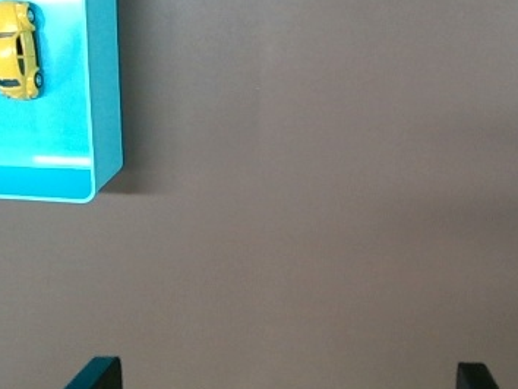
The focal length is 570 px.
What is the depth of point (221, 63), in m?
0.625
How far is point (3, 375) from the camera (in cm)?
72.0
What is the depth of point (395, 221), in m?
0.664
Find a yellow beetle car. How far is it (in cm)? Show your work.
Location: (10, 57)
Edges: (5, 0), (17, 98)
Size in the image = √((17 - 5)² + (98 - 0)²) = 99 px
Real size ≈ 10.3 cm
Distance = focal length · real size / size in the image = 570 · 10.3 / 99 = 59.3 cm
